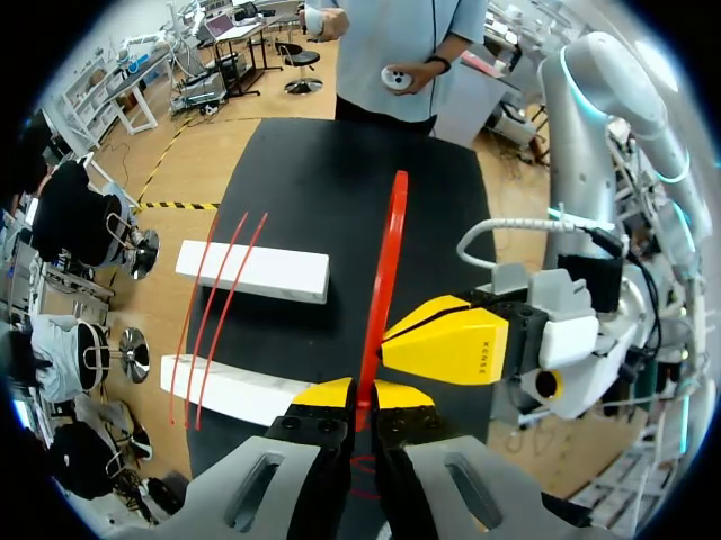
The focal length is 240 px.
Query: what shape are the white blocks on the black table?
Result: long and rectangular
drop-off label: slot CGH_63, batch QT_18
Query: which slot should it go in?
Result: CGH_63
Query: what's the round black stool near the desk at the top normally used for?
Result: sitting on
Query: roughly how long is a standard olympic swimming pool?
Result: an olympic swimming pool is 50 metres long.
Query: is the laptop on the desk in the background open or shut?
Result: open
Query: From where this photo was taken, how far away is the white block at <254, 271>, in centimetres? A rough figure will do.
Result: 35cm
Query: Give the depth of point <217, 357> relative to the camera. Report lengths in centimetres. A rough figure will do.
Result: 40cm
